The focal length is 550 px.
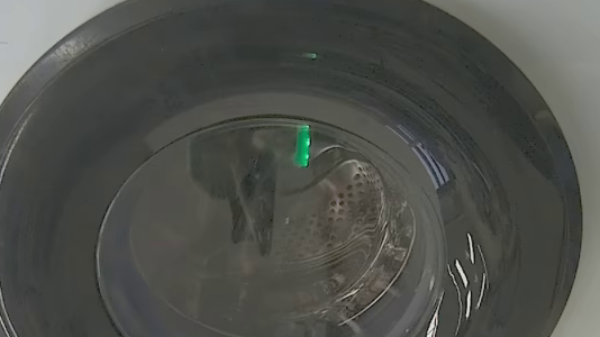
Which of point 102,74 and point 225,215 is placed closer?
point 102,74

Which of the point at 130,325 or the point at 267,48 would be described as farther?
the point at 130,325

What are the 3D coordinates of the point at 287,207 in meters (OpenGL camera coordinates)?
(-0.012, -0.034, -0.467)

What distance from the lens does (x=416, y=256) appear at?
473mm

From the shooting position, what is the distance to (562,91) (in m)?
0.404

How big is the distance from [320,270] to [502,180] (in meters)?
0.179

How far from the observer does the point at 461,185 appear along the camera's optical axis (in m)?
0.412

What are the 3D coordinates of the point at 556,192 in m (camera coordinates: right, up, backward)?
(0.183, -0.018, -0.398)

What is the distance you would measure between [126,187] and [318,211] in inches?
6.22

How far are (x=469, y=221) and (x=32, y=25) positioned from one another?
1.106 feet

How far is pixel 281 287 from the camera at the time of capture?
50.1 cm

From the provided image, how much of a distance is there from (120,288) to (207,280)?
0.076 m

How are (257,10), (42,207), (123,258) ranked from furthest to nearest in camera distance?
(123,258)
(42,207)
(257,10)

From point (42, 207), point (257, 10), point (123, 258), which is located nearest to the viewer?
point (257, 10)

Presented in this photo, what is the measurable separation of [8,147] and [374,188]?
10.75 inches

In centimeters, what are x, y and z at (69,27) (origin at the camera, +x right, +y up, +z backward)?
(-14.9, 9.0, -36.6)

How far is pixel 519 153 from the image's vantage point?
1.278 feet

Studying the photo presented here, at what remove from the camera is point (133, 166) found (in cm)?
39.7

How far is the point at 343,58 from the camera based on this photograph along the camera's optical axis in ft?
1.186

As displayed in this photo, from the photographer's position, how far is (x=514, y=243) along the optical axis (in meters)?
0.427

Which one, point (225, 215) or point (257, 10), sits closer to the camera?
point (257, 10)

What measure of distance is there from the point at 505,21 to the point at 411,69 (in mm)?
72

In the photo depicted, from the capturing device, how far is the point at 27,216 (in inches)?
15.29
